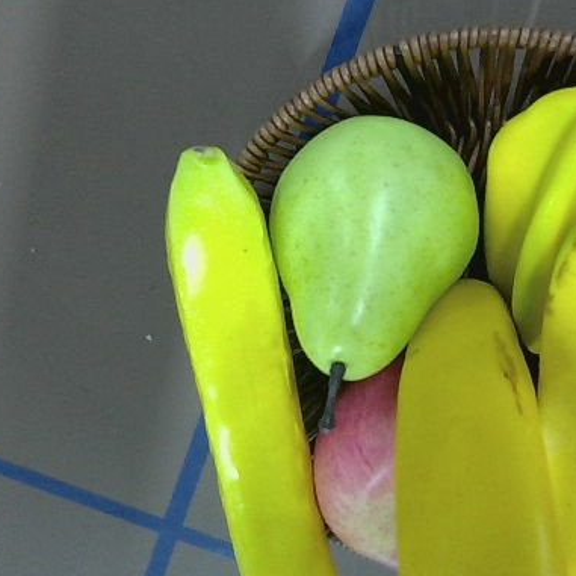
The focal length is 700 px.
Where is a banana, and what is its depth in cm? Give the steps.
Pixel: (216, 241)
Endpoints: (198, 387), (293, 368)
Span in the image = sqrt((293 - 198)**2 + (387 - 368)**2) = 97 px
Physical span ~ 3.2 cm
Distance from the camera = focal length * physical span / span in the image = 700 * 3.2 / 97 = 23.1 cm
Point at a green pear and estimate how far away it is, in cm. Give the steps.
Pixel: (375, 221)
Endpoints: (272, 198), (422, 316)
Span in the image = sqrt((422 - 272)**2 + (316 - 198)**2) = 191 px
Physical span ~ 6.4 cm
Distance from the camera = focal length * physical span / span in the image = 700 * 6.4 / 191 = 23.5 cm
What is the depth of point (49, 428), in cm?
34.2
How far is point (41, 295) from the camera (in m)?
0.316
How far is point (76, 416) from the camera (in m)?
0.338
